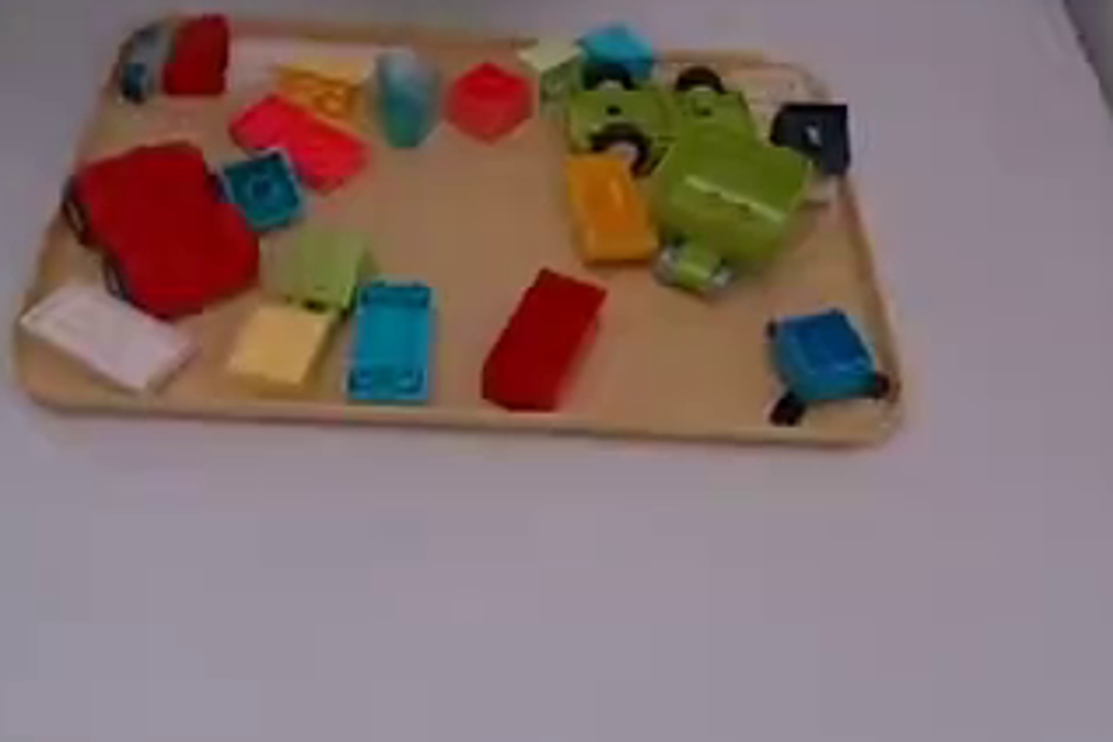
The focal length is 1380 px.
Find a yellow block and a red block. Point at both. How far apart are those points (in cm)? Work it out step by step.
Yellow block: pixel (281, 341), depth ≈ 56.5 cm
Red block: pixel (530, 365), depth ≈ 56.6 cm
Difference in the image plane ≈ 10.3 cm
Depth difference = 56.6 - 56.5 = 0.1 cm
Straight-line distance = √(difference in the image plane² + depth difference²) = √(10.3² + 0.1²) = 10.3 cm
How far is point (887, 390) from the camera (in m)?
0.603
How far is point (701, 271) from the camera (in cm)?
62.7
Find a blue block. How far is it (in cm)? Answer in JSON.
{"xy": [390, 369], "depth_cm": 56.0}
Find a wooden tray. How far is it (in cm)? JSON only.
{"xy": [460, 211], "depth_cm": 66.0}
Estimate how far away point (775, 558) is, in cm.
54.0
